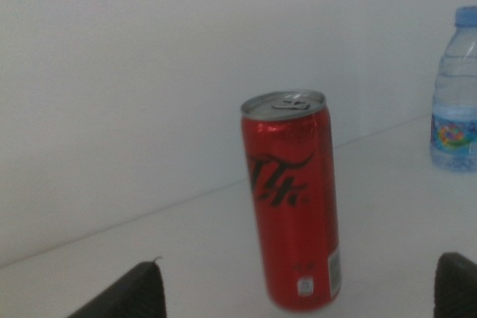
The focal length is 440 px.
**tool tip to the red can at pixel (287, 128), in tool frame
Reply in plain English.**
Roughly 0.003 metres to the left, 0.008 metres up and 0.130 metres forward.

